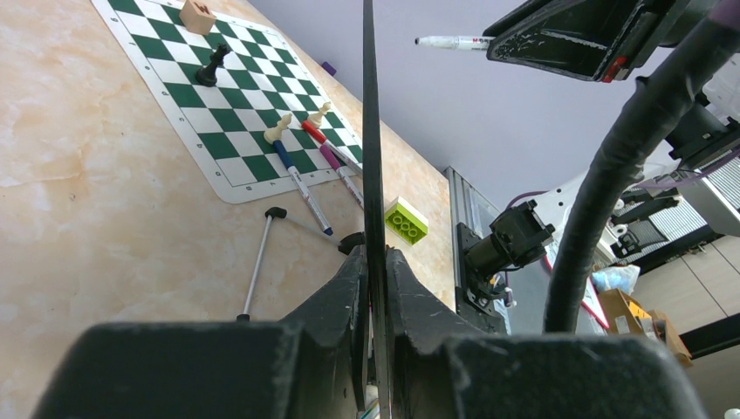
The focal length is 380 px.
tool tip to the board at x=222, y=115, distance please
[centimeters] -> 38.2
Does the white marker appear on the left or right relative to the tool tip? -> right
What advance is still needed to bring the fingertips level with the white marker? [centimeters] -> 17.7
